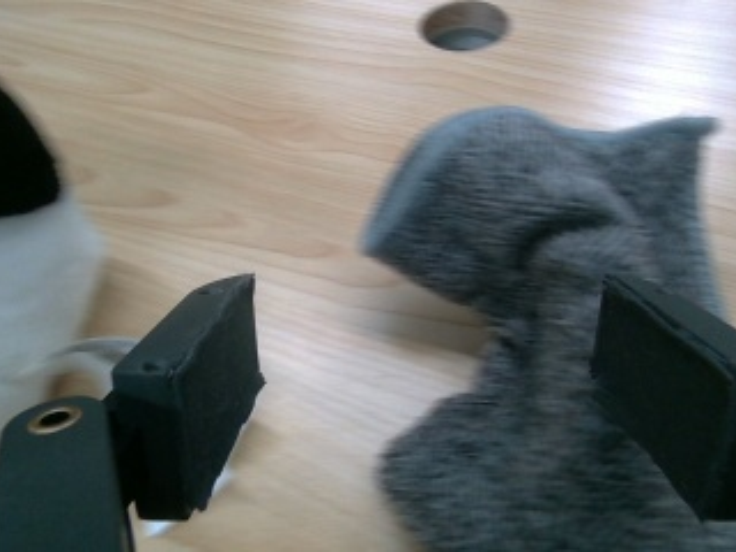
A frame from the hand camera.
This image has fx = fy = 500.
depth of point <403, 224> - 141 millimetres.
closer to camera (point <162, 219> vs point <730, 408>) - Point <730, 408>.
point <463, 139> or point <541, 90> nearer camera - Point <463, 139>.
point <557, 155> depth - 127 millimetres.
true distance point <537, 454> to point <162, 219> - 185 millimetres.
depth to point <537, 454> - 112 millimetres.
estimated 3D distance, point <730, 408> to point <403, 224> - 92 millimetres.
